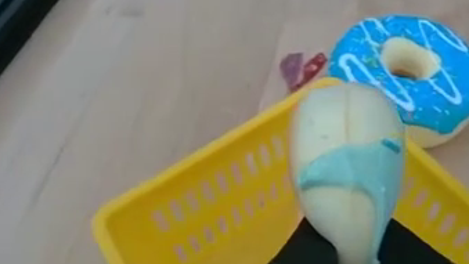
- the yellow basket at (187, 234) left or right of hand: left
- the yellow basket at (187, 234) height off gripper centerline, wrist view (metres; count up as positive): -0.041
- the yellow basket at (187, 234) approach depth from the jaw tips (metres): 0.061
- measured fingertip distance to the pale pastry at (347, 172) (metres): 0.027
